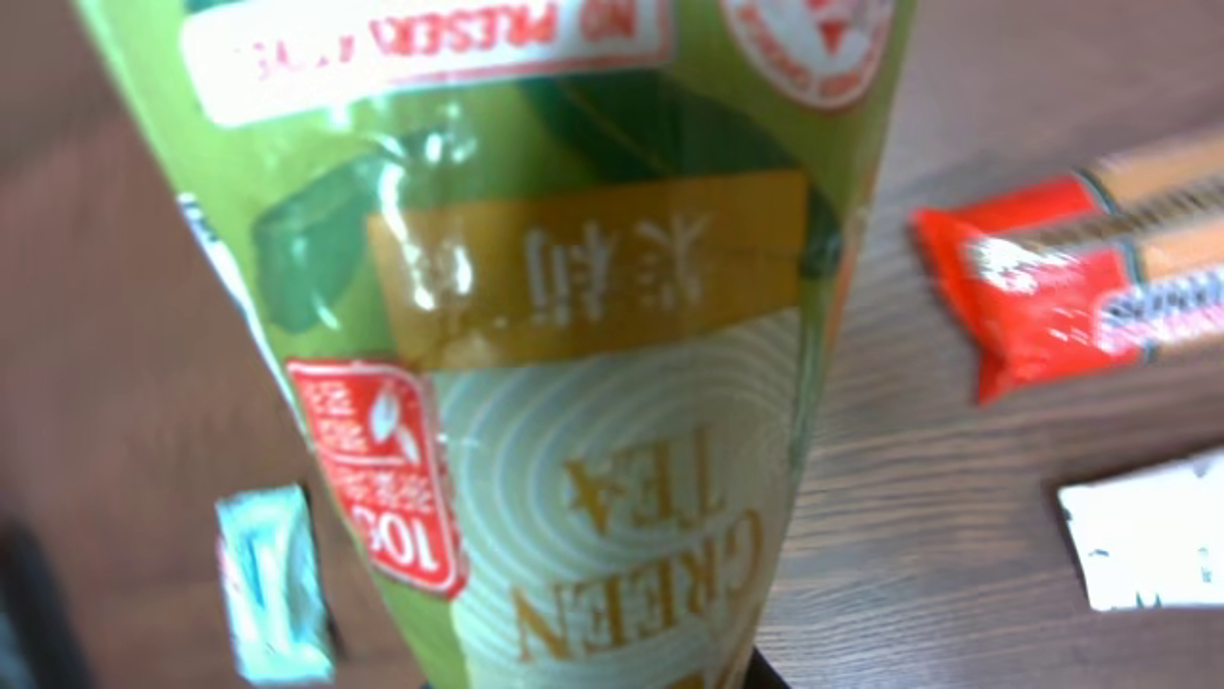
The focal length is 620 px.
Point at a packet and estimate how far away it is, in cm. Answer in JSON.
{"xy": [1043, 268], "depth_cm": 25.8}
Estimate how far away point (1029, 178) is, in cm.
28.8
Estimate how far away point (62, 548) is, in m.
0.535
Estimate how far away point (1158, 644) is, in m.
0.283
